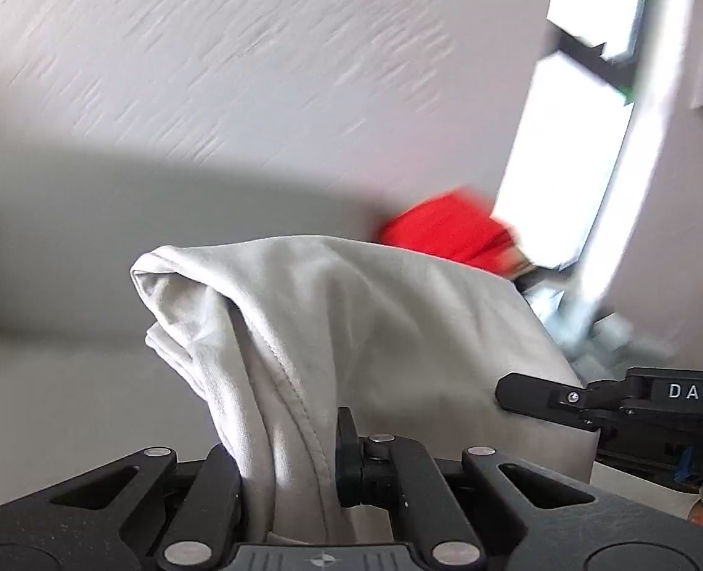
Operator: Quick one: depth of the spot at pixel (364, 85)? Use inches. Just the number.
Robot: 30.9
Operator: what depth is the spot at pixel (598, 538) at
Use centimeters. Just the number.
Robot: 5.7
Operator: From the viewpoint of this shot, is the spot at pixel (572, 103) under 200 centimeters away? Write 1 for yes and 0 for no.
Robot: 1
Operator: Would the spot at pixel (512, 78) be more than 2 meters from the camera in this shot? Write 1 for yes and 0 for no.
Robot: 0
